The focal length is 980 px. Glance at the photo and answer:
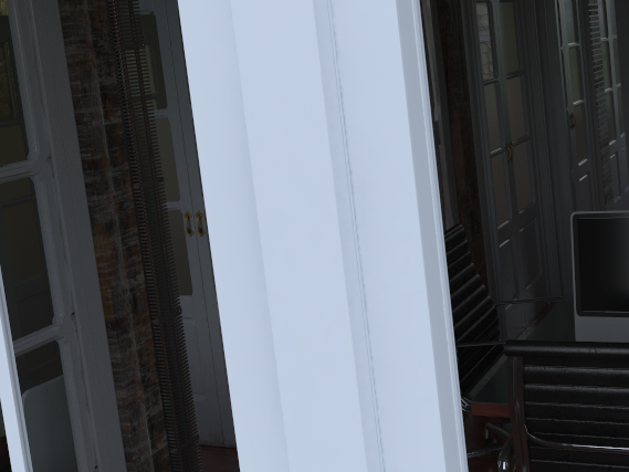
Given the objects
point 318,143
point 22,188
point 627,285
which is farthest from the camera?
point 627,285

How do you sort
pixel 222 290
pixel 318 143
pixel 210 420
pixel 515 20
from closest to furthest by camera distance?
pixel 318 143 → pixel 222 290 → pixel 210 420 → pixel 515 20

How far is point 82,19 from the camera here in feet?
8.67

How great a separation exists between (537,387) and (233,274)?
6.22ft

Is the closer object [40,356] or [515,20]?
[40,356]

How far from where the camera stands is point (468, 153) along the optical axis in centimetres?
498

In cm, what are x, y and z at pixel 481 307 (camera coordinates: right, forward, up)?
(69, 402, -29)

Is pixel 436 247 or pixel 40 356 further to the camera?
pixel 40 356

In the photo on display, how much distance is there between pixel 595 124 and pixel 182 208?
4223 mm

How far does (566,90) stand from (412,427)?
6540 mm

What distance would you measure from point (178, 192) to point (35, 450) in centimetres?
215

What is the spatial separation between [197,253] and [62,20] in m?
2.08

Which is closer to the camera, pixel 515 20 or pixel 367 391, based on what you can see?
pixel 367 391

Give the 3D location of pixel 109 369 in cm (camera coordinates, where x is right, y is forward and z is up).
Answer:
(-56, 276, -36)

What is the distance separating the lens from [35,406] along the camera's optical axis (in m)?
2.56

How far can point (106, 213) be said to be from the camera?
2.73m

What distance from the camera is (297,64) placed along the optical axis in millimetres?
702

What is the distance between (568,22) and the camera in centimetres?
711

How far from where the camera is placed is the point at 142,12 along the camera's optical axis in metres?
4.45

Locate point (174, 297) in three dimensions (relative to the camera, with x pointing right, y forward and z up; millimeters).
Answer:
(-413, 2952, -180)

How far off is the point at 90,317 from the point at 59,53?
708 millimetres

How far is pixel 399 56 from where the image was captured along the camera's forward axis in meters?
0.68

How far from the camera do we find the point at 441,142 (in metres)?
4.81
